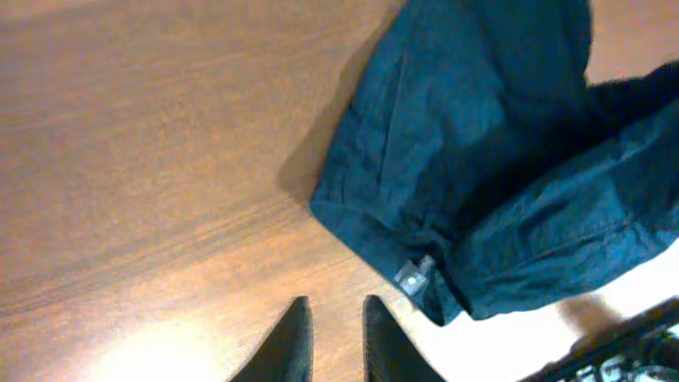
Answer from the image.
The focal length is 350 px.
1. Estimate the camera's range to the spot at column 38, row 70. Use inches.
12.9in.
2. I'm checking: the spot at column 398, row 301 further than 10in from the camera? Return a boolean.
True
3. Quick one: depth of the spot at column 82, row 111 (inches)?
13.3in.
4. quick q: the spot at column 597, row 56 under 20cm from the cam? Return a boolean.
False
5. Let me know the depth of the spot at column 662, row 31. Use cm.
46.5cm.
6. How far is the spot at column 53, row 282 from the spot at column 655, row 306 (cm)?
76.6cm.
